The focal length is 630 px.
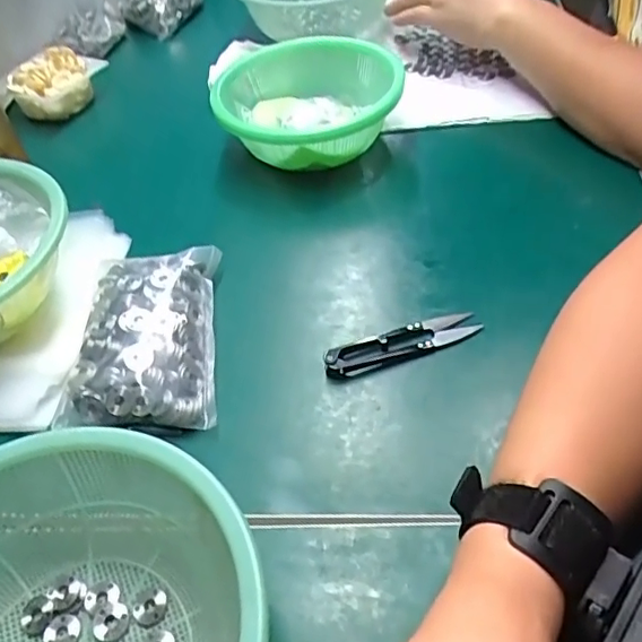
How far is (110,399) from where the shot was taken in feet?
1.227

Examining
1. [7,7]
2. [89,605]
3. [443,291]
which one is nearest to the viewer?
[89,605]

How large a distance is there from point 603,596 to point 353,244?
0.985 ft

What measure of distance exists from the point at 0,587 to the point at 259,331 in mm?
206

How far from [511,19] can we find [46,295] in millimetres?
469

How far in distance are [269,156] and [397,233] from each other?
13.5 centimetres

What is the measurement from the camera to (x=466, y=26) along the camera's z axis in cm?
60.4

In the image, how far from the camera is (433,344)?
1.321ft

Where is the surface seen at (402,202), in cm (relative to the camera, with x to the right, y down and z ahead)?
(6.6, -9.6, 50.9)

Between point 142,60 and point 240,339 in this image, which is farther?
point 142,60

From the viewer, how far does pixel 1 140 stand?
0.565 m

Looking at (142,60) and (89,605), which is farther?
(142,60)

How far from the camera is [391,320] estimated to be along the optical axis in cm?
42.2

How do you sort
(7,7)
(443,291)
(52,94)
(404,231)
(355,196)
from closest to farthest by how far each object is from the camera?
(443,291) → (404,231) → (355,196) → (52,94) → (7,7)

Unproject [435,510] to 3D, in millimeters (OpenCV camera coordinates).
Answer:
(60, 100, 331)

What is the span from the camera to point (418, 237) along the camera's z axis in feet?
1.558

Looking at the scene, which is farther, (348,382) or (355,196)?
(355,196)

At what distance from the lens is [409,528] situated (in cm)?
32.3

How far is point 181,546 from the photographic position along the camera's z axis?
1.060ft

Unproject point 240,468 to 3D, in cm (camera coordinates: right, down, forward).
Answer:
(-4.5, 8.3, 35.3)

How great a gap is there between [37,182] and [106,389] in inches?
7.52

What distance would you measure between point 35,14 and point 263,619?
2.476 feet

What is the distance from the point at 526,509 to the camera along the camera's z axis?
0.254 meters
